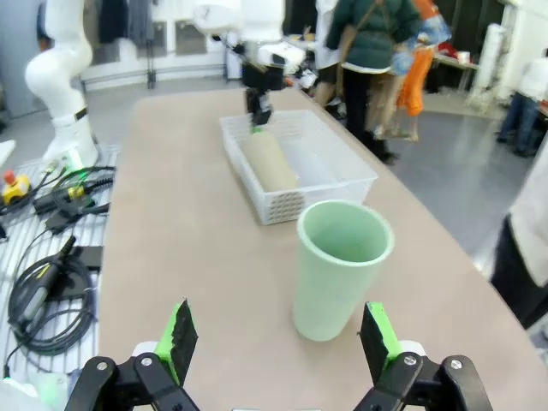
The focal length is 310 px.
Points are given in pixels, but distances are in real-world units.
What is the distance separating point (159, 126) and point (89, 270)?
420 millimetres

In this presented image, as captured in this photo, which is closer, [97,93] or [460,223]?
[460,223]

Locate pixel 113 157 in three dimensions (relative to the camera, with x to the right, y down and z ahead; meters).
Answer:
(-0.518, -0.194, 0.884)

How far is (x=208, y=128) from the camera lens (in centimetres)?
77.0

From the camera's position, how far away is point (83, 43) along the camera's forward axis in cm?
64.5

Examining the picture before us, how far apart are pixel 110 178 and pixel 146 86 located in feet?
11.157

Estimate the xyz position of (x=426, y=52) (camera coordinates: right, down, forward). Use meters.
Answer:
(1.337, -1.466, 2.256)

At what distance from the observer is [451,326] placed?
0.373m

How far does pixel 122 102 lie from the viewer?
10.113ft

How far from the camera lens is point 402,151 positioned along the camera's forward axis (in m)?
2.617

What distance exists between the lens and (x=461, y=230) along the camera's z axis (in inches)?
72.88

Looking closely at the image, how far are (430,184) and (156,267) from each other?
232.3cm

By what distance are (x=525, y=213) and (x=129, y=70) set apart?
428.3 cm

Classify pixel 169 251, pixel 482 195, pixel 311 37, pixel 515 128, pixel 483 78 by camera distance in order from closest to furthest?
pixel 169 251
pixel 482 195
pixel 311 37
pixel 515 128
pixel 483 78

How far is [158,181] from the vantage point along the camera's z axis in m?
0.578

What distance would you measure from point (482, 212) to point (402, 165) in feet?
2.556

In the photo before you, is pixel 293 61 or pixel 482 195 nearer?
pixel 293 61

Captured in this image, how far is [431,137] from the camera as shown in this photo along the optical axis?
2998mm

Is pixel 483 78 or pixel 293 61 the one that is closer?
pixel 293 61

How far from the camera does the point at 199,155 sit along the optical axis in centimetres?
66.2

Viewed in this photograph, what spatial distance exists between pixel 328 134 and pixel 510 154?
379.5 centimetres

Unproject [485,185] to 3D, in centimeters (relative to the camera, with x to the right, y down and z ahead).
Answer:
(190.3, -29.6, 237.5)

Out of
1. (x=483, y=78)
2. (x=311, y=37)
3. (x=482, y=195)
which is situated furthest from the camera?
(x=483, y=78)
